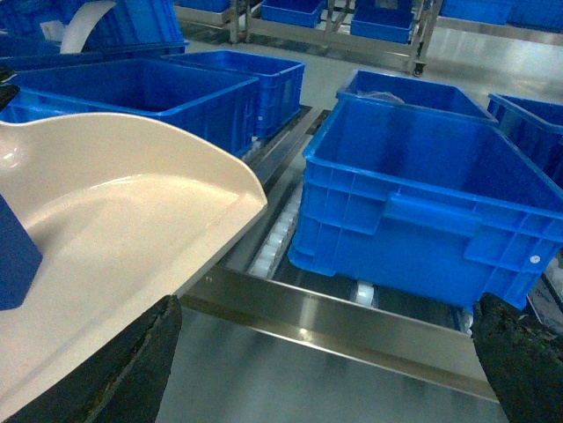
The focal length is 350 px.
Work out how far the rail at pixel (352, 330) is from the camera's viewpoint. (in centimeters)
I'd say 43.4 cm.
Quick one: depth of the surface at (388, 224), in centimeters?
Roughly 41.9 cm from the viewpoint.
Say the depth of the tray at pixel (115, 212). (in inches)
Looks like 10.9 in.
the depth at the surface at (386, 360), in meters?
It's roughly 0.443 m from the lens.
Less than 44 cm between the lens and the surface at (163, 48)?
no
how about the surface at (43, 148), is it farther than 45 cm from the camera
no
